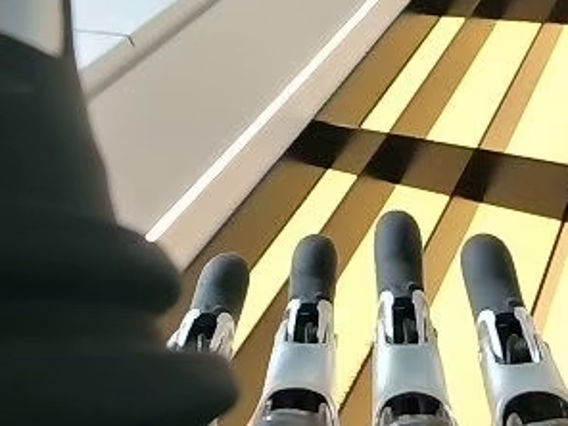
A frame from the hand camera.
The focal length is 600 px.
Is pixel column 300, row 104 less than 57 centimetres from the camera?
no

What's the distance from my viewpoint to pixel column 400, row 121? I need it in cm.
107.1 centimetres.

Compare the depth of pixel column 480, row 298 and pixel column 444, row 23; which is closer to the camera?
Pixel column 480, row 298 is in front.

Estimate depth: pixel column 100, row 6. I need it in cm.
About 81.6 centimetres.

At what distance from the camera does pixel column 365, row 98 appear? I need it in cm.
112.8 centimetres or so.

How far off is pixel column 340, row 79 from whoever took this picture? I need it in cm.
That's 113.7 centimetres.

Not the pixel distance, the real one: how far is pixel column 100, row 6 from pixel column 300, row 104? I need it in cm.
Looks like 36.7 centimetres.

